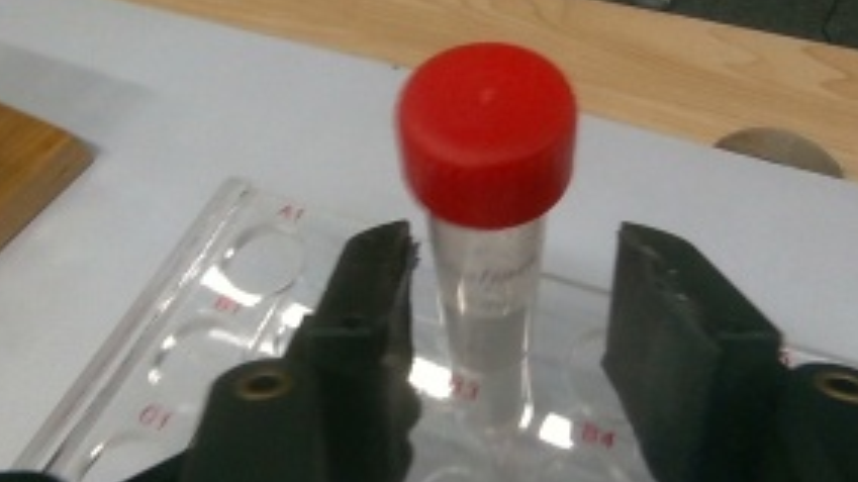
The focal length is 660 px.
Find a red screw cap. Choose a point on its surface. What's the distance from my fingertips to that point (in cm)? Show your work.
Where the fingertips would meet: at (499, 279), depth ≈ 11.2 cm
Red screw cap: at (486, 113), depth ≈ 7.2 cm
Ahead = object depth - fingertip depth = 7.2 - 11.2 = -4.0 cm
Right of the fingertips ≈ -0.5 cm
Down from the fingertips ≈ -2.1 cm
Straight-line distance = √(ahead² + right² + down²) = √((-4.0)² + (-0.5)² + (-2.1)²) = 4.5 cm
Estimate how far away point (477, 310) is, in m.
0.081
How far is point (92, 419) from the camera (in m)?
0.193
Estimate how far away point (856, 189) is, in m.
0.218
